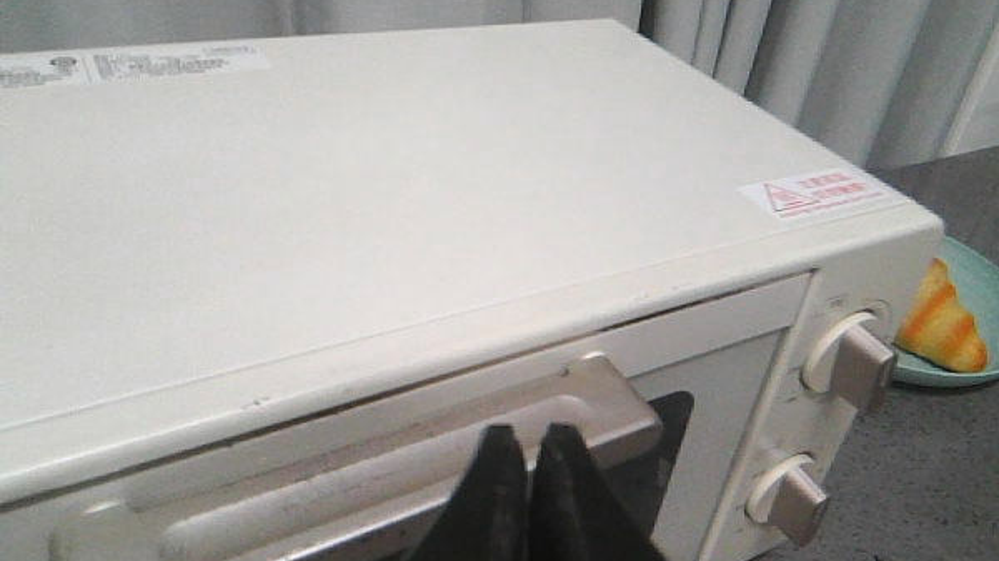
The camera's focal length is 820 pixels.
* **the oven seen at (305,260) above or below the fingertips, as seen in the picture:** above
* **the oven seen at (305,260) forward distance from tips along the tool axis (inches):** 4.2
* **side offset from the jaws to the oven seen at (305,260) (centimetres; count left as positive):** 5.9
